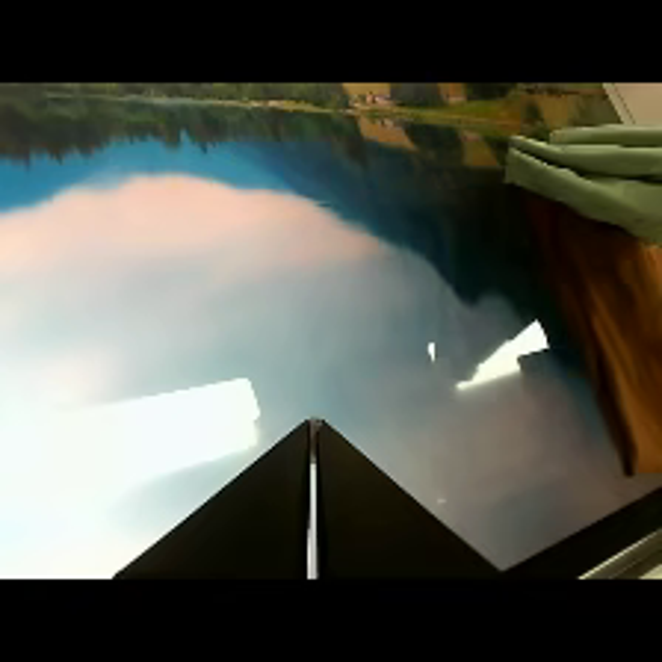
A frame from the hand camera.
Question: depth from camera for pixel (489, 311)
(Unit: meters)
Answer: 0.727 meters

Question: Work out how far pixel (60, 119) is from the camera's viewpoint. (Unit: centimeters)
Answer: 57.3 centimeters

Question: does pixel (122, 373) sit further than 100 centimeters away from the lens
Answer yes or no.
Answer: no

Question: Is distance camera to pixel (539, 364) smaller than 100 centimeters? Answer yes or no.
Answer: yes

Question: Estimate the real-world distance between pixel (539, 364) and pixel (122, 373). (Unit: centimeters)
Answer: 43.2 centimeters

